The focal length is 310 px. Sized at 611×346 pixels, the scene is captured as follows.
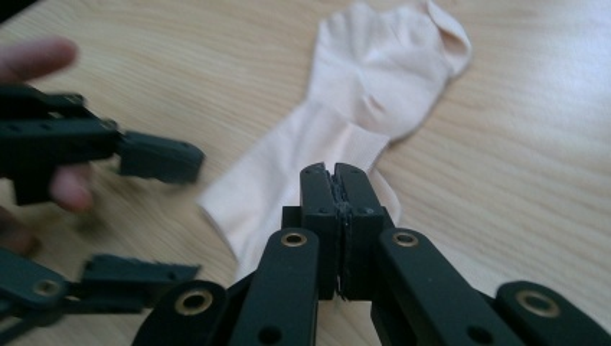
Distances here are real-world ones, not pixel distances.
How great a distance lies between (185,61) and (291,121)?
0.131 meters

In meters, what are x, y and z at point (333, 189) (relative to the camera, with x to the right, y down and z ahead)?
(0.008, 0.005, 0.092)

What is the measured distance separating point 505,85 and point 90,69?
1.006ft

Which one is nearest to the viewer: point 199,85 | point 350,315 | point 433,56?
point 350,315

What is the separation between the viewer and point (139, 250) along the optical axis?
159 mm

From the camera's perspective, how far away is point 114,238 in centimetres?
16.5

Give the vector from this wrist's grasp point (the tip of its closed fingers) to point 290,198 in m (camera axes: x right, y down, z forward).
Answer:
(-0.015, 0.004, 0.023)

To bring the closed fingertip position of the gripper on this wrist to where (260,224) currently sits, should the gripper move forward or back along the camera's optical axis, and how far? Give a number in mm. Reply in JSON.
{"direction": "forward", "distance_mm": 30}

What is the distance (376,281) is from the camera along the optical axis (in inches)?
3.00

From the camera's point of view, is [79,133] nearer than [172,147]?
Yes

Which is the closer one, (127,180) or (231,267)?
(231,267)

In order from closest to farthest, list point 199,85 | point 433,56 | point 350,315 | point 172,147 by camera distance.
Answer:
point 350,315
point 172,147
point 433,56
point 199,85

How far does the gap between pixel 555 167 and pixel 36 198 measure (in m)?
0.244

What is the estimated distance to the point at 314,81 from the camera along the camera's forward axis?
18.9 cm

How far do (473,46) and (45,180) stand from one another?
0.248 m

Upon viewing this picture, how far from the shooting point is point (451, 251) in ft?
0.435

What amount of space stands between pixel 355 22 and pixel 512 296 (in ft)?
0.595

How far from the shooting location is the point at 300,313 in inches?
1.98

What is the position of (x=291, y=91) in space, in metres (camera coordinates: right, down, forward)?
(-0.009, -0.053, 0.203)

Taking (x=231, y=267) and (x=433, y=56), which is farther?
(x=433, y=56)

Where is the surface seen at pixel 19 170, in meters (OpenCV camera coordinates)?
(-0.121, -0.001, 0.131)

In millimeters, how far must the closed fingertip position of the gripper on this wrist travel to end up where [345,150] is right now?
39

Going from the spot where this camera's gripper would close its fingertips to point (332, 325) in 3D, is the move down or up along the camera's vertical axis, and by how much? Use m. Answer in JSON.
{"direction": "down", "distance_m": 0.054}

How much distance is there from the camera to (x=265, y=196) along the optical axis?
0.476ft

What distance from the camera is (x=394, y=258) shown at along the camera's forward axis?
0.065 m

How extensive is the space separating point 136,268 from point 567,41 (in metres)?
0.257

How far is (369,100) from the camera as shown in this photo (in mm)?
172
